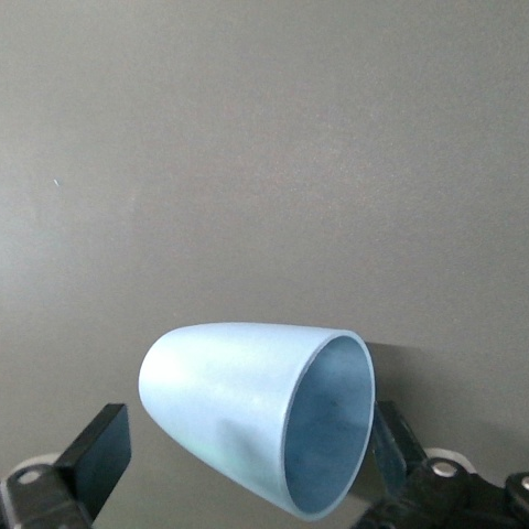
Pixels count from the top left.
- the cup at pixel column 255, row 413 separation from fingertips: 0.7 centimetres.
